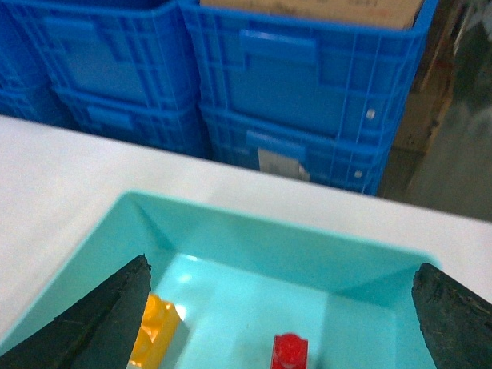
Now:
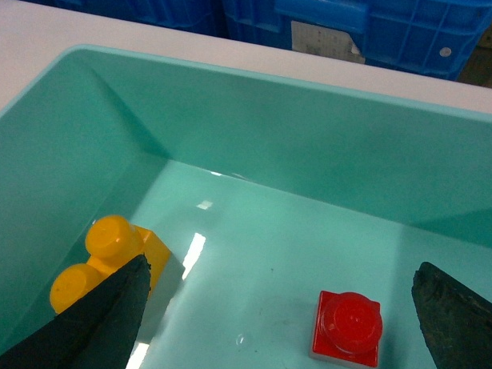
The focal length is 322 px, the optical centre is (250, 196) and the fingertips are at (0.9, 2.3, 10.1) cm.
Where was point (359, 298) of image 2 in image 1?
[294, 336]
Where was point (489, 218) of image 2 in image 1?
[377, 286]
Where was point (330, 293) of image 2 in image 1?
[279, 335]
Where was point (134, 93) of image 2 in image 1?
[159, 216]
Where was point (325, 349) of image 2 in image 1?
[276, 368]
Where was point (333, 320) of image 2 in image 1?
[280, 349]
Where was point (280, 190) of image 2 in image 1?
[251, 272]
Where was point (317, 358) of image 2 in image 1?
out of view
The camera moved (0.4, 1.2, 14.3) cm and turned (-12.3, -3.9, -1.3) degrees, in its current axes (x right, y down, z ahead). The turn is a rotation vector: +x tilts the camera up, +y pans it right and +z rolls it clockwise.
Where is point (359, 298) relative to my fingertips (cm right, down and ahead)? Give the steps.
In image 1: (294, 336)
Lens distortion: small
With the camera's turn undone = (294, 336) rotated by (12.3, 3.9, 1.3) degrees = (311, 262)
Shift in x = 311 − 359 = -48 px
Pixels from centre = 311 − 250 = 61 px
Depth = (focal length × move right − pixels from centre × move ahead) / shift = (322 × 0.4 − 61 × 14.3) / (-48) = (128.8 − 872.3) / (-48) = -743.5 / (-48) = 15.5 cm
Right of the camera = (x − centre x) × depth / focal length = (359 − 250) × 15.5 / 322 = 5.2 cm
Down from the camera = (y − centre y) × depth / focal length = (298 − 196) × 15.5 / 322 = 4.9 cm
From the fingertips = (right, down, depth) − fingertips = (5.2, 4.9, 15.5) − (0.9, 2.3, 10.1) = (4.3, 2.6, 5.4) cm
Between the fingers? no
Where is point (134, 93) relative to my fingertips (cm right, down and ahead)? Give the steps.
In image 1: (159, 216)
Lens distortion: small
With the camera's turn undone = (159, 216) rotated by (12.3, 3.9, 1.3) degrees = (182, 145)
Shift in y = 145 − 93 = 52 px
Pixels from centre = 145 − 196 = -51 px
Depth = (focal length × move down − pixels from centre × move ahead) / shift = (322 × 1.2 − (-51) × 14.3) / 52 = (386.4 − (-729.3)) / 52 = 1115.7 / 52 = 21.5 cm
Right of the camera = (x − centre x) × depth / focal length = (134 − 250) × 21.5 / 322 = -7.7 cm
Down from the camera = (y − centre y) × depth / focal length = (93 − 196) × 21.5 / 322 = -6.9 cm
From the fingertips = (right, down, depth) − fingertips = (-7.7, -6.9, 21.5) − (0.9, 2.3, 10.1) = (-8.6, -9.2, 11.4) cm
Between the fingers? no
